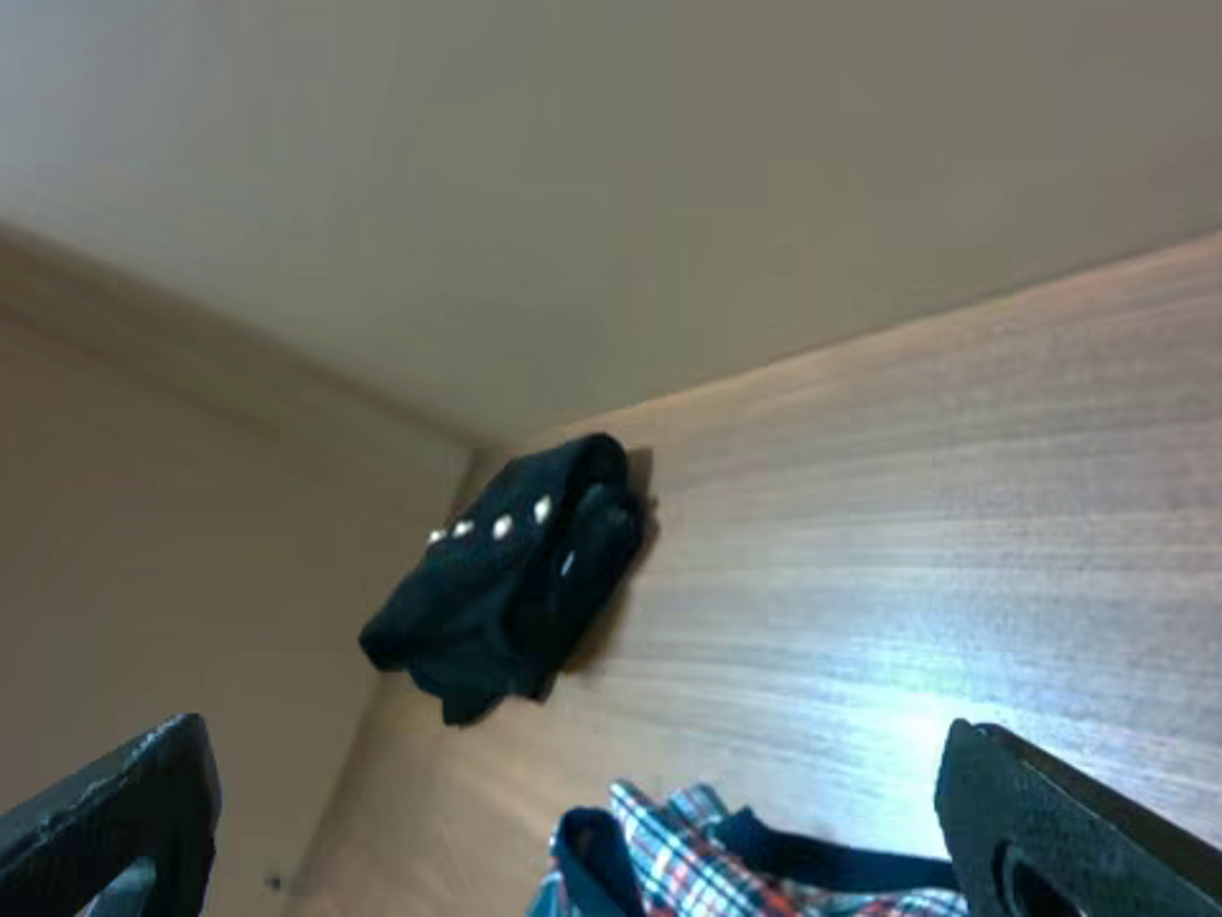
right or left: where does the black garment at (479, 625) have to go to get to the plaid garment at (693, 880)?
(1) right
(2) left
1

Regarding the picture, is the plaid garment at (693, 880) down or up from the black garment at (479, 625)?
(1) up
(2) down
2

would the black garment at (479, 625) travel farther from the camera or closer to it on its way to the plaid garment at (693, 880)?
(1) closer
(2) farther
1

